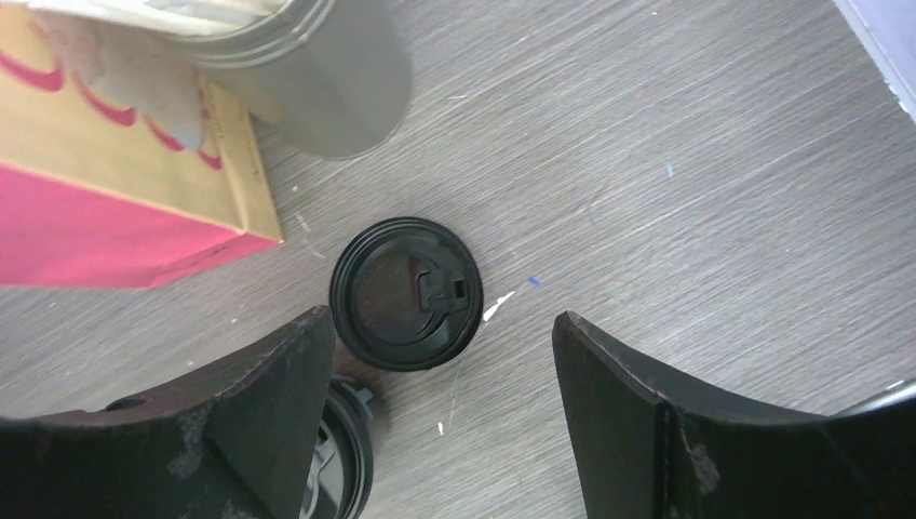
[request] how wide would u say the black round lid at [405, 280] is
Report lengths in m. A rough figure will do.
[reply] Something like 0.09 m.
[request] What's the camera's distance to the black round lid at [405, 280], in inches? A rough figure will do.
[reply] Estimated at 11 in.
